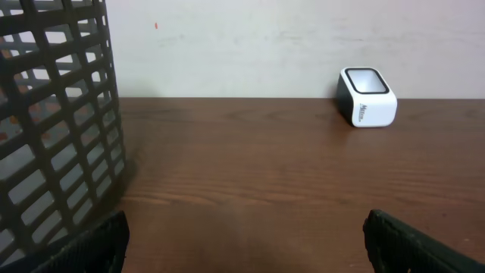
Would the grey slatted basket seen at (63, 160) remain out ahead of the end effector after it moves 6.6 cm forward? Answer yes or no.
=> yes
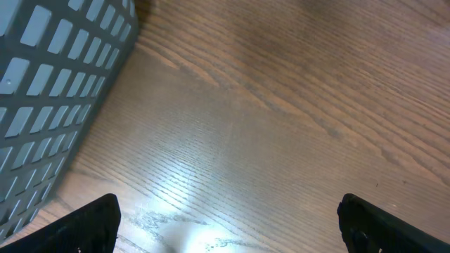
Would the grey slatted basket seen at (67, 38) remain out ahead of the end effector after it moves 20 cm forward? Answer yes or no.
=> no
